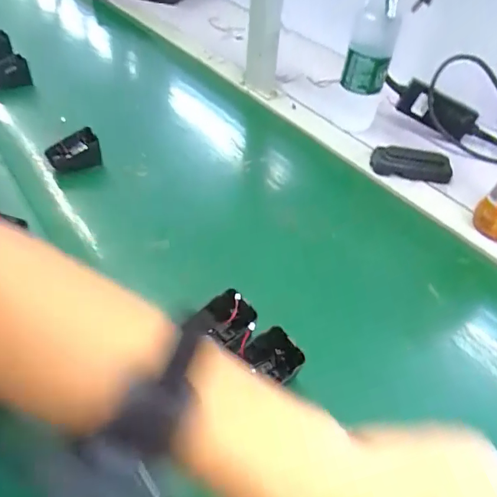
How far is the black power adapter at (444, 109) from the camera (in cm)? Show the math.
Opposite edges: (404, 89), (475, 127)
Physical span ≈ 12.3 cm
Apparent span = sqrt((475 - 404)^2 + (127 - 89)^2) = 81 px
Focal length ≈ 430 px
Depth = focal length * physical span / apparent span = 430 * 12.3 / 81 = 65.3 cm
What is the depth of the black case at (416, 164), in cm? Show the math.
Opposite edges: (370, 158), (452, 171)
Physical span ≈ 11.5 cm
Apparent span = sqrt((452 - 370)^2 + (171 - 158)^2) = 83 px
Depth = focal length * physical span / apparent span = 430 * 11.5 / 83 = 59.6 cm
